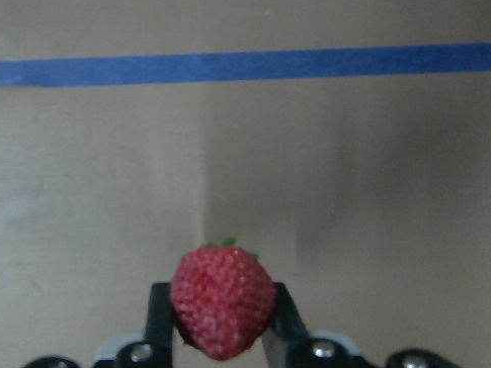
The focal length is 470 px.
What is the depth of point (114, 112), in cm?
17.1
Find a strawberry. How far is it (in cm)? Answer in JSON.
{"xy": [223, 293], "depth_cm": 12.7}
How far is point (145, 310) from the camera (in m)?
0.186
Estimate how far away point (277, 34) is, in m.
0.165
